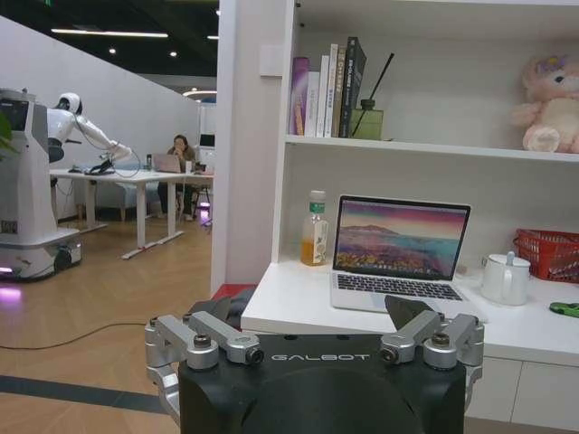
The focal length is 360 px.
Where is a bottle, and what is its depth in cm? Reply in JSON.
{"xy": [314, 235], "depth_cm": 95.4}
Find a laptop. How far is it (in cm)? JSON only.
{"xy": [164, 162], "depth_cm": 456.5}
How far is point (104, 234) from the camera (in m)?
4.028
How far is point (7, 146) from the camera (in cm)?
217.6
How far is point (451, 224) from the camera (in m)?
0.829
